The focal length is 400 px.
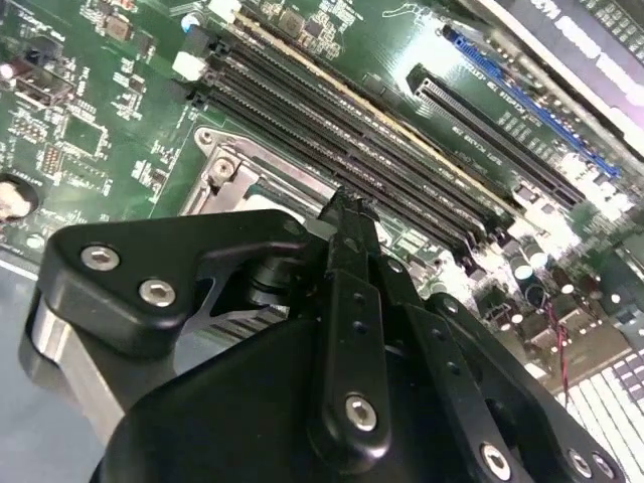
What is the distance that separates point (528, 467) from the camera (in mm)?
80

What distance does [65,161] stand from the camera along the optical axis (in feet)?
0.585

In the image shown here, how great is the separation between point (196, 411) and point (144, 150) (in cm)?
14.4

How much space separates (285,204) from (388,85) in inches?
2.62

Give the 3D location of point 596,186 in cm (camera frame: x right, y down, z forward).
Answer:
(12.2, -2.3, 17.4)

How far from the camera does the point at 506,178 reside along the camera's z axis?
0.173 m

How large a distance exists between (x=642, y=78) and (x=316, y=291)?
0.087 m

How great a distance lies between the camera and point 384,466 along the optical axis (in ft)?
0.206

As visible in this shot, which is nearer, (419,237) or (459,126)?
(459,126)

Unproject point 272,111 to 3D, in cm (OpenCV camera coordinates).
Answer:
(-1.9, -5.1, 15.8)

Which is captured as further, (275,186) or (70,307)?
(275,186)

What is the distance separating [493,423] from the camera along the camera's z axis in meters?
0.072

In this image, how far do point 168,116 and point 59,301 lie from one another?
0.116m

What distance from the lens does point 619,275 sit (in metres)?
0.194

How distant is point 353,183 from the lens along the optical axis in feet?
0.579

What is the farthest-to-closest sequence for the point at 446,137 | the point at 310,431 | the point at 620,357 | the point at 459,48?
the point at 620,357 → the point at 446,137 → the point at 459,48 → the point at 310,431

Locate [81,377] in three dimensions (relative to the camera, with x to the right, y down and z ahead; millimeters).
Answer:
(-41, 24, 68)

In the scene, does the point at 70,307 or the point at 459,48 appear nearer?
the point at 70,307

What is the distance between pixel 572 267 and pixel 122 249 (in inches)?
8.18

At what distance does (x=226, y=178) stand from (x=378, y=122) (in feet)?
0.226

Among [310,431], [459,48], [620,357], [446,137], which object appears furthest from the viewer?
[620,357]

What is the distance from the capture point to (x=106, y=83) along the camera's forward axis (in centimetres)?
15.7

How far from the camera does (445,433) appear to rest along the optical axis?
0.224 ft
